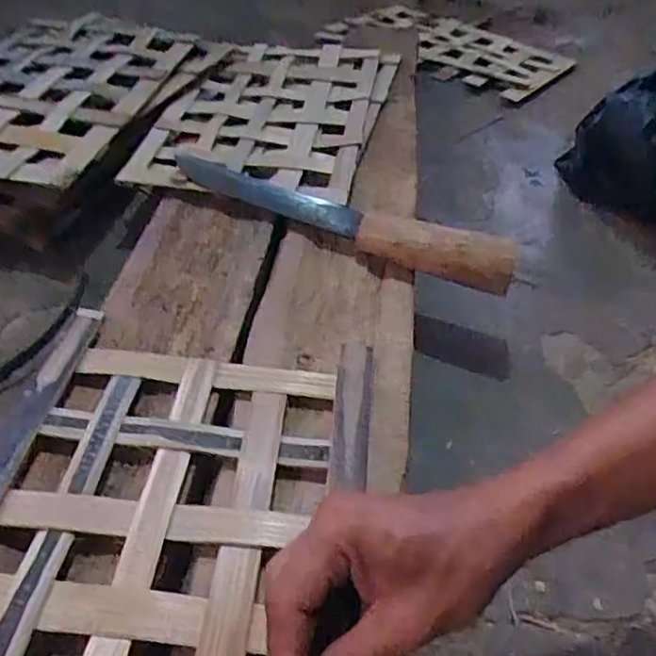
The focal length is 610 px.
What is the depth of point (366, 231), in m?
0.526
